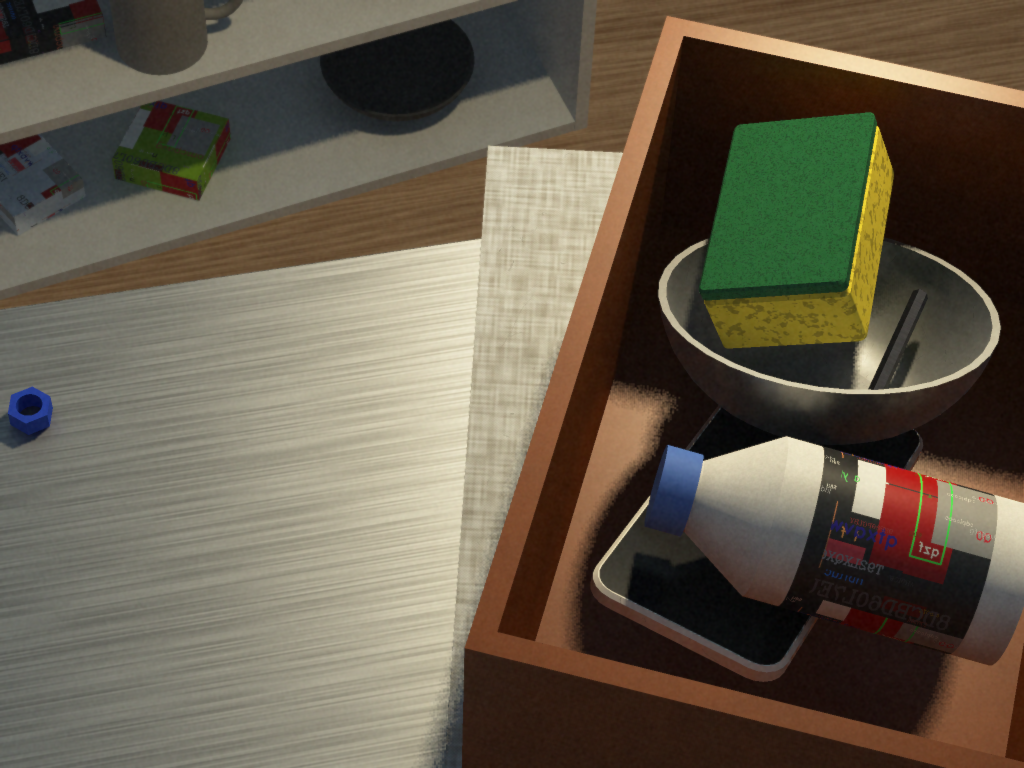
Query: Is the nut located at (27, 401) in front of the bottle located at (853, 542), as seen from the camera?
Result: Nope
Query: How much distance separates the camera from the sponge located at (798, 232)?
Result: 91.0 cm
Query: I'm trying to figure out if point (42, 294) or point (165, 313) is closer to the camera. Which?
Result: Point (165, 313)
